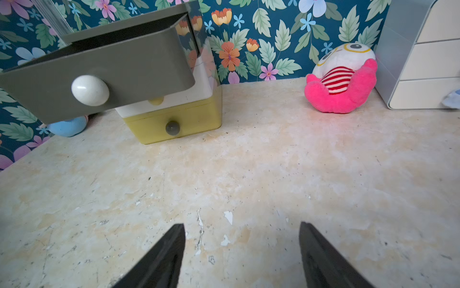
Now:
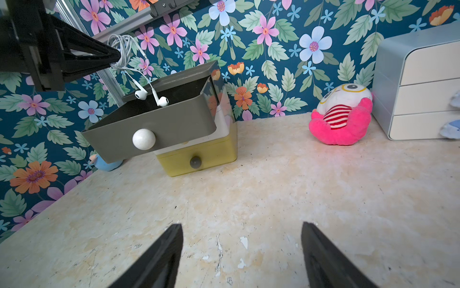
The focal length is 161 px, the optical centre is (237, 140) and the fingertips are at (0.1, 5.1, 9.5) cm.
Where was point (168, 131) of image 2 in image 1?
[127, 82]
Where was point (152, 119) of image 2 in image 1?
[100, 62]
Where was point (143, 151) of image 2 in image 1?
[93, 108]
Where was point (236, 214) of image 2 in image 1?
[220, 186]
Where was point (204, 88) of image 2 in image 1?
[177, 26]
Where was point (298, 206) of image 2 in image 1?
[289, 178]
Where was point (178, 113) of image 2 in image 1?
[139, 53]
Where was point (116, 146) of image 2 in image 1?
[51, 99]
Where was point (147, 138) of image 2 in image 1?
[94, 88]
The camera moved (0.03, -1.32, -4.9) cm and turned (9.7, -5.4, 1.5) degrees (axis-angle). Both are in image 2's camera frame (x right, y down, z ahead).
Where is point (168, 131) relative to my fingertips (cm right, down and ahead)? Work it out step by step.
Match in image 1: (127, 82)
Lens distortion: small
With the camera's turn undone = (127, 82) rotated by (-9.7, 5.4, -1.5) degrees = (151, 116)
Disparity in x = 151 - 168 = -17 px
Pixels from centre = 151 - 237 = -86 px
Depth = (focal length * move right - pixels from centre * move ahead) / disparity = (161 * 0.03 - (-86) * (-4.9)) / (-17) = (4.83 - 421.4) / (-17) = -416.57 / (-17) = 24.5 cm
Right of the camera = (x - centre x) * depth / focal length = (168 - 237) * 24.5 / 161 = -10.5 cm
Down from the camera = (y - centre y) * depth / focal length = (131 - 140) * 24.5 / 161 = -1.4 cm
Offset = (right, down, depth) - fingertips = (-10.5, -1.4, 24.5) - (0.1, 5.1, 9.5) = (-10.6, -6.5, 15.0) cm
Would closing now pinch that exact spot? no
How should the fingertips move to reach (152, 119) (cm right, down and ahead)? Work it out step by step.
Match in image 1: (100, 62)
Lens distortion: small
With the camera's turn undone = (100, 62) rotated by (-9.7, 5.4, -1.5) degrees = (130, 100)
Disparity in x = 130 - 152 = -22 px
Pixels from centre = 130 - 237 = -107 px
Depth = (focal length * move right - pixels from centre * move ahead) / disparity = (161 * 0.03 - (-107) * (-4.9)) / (-22) = (4.83 - 524.3) / (-22) = -519.47 / (-22) = 23.6 cm
Right of the camera ~ -12.6 cm
Down from the camera ~ -2.8 cm
Offset = (right, down, depth) - fingertips = (-12.6, -2.8, 23.6) - (0.1, 5.1, 9.5) = (-12.7, -7.9, 14.1) cm
Would closing now pinch that exact spot? no
